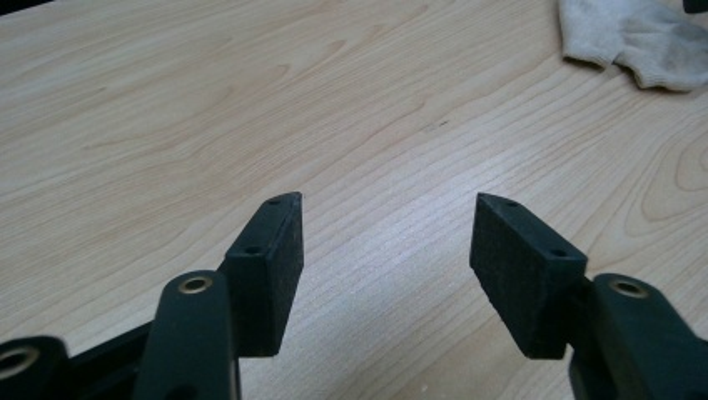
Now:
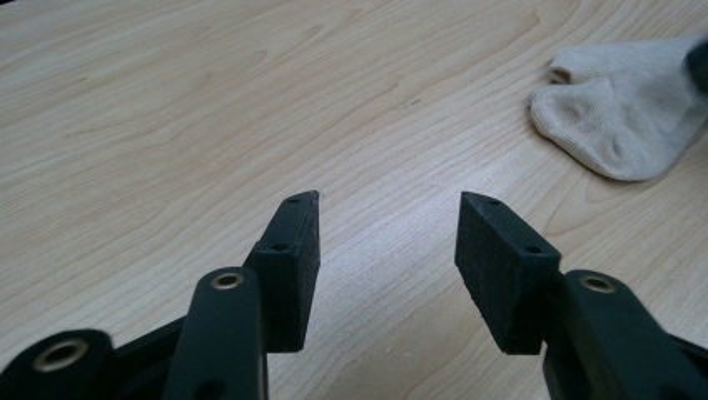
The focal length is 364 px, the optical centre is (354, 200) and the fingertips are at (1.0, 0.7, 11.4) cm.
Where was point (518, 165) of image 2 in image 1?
[552, 194]
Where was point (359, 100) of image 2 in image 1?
[386, 120]
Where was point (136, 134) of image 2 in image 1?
[156, 148]
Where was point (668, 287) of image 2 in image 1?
out of view
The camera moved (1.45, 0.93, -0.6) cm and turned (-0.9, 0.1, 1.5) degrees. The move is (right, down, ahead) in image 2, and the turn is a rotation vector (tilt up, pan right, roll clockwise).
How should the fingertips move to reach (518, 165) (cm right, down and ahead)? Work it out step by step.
In image 1: (552, 194)
Lens distortion: small
Without the rotation = (552, 194) rotated by (0.9, -0.1, -1.5) degrees = (551, 183)
Parallax in x = 551 - 518 = 33 px
Pixels from centre = 551 - 354 = 197 px
Depth = (focal length * move right - pixels from centre * move ahead) / parallax = (364 * 1.45 - 197 * (-0.6)) / 33 = (527.8 - (-118.2)) / 33 = 646 / 33 = 19.6 cm
Right of the camera = (x - centre x) * depth / focal length = (518 - 354) * 19.6 / 364 = 8.8 cm
Down from the camera = (y - centre y) * depth / focal length = (165 - 200) * 19.6 / 364 = -1.9 cm
From the fingertips = (right, down, depth) - fingertips = (8.8, -1.9, 19.6) - (1.0, 0.7, 11.4) = (7.8, -2.6, 8.2) cm
Between the fingers? no
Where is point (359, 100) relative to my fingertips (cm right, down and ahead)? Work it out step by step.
In image 1: (386, 120)
Lens distortion: small
Without the rotation = (386, 120) rotated by (0.9, -0.1, -1.5) degrees = (383, 113)
Parallax in x = 383 - 359 = 24 px
Pixels from centre = 383 - 354 = 29 px
Depth = (focal length * move right - pixels from centre * move ahead) / parallax = (364 * 1.45 - 29 * (-0.6)) / 24 = (527.8 - (-17.4)) / 24 = 545.2 / 24 = 22.7 cm
Right of the camera = (x - centre x) * depth / focal length = (359 - 354) * 22.7 / 364 = 0.3 cm
Down from the camera = (y - centre y) * depth / focal length = (100 - 200) * 22.7 / 364 = -6.2 cm
From the fingertips = (right, down, depth) - fingertips = (0.3, -6.2, 22.7) - (1.0, 0.7, 11.4) = (-0.7, -6.9, 11.3) cm
Between the fingers? no
